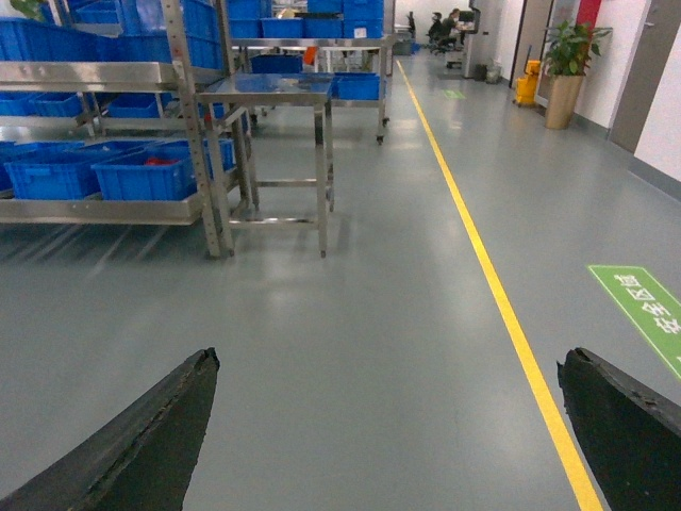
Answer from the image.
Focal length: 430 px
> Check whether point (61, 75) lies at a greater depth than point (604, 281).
No
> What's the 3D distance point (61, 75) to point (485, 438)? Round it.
6 ft
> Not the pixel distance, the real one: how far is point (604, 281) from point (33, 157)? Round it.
9 ft
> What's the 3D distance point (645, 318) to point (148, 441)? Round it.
7 ft
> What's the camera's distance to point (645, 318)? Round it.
6 ft
